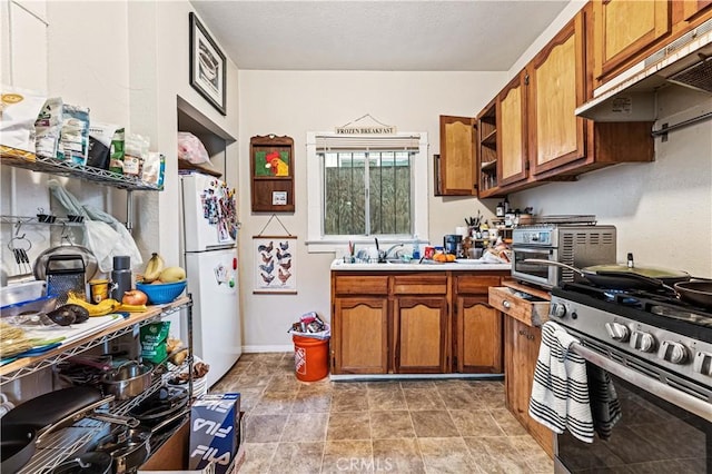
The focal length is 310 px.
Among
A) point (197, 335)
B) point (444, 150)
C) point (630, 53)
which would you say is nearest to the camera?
point (630, 53)

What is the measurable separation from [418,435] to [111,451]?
147 centimetres

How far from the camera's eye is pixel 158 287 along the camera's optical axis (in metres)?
1.37

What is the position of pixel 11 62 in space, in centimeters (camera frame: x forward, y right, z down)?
(114, -127, -64)

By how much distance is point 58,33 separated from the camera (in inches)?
52.9

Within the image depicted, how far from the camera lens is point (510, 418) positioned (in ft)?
6.35

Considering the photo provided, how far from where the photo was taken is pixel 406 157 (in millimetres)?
3125

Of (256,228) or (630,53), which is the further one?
(256,228)

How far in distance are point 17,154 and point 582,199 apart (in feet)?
8.75

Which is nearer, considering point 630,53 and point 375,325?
point 630,53

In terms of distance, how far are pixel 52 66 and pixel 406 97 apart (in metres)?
2.57

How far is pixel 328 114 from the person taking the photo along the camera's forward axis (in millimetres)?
3039

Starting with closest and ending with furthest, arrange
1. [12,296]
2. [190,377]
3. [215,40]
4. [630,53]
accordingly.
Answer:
[12,296], [630,53], [190,377], [215,40]

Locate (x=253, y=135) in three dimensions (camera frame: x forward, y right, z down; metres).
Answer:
(3.05, -1.01, -1.00)

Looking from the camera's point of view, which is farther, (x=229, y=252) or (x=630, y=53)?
(x=229, y=252)

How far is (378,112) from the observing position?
3.05m

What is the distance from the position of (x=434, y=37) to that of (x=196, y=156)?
2.08 m

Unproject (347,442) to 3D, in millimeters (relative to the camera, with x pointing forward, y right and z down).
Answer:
(1734, -47, 1147)

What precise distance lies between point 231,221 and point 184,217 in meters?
0.55

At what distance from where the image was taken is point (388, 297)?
242 centimetres

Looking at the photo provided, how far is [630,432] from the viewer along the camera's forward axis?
0.97m

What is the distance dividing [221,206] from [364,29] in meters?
1.75

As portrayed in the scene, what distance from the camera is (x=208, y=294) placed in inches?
85.6
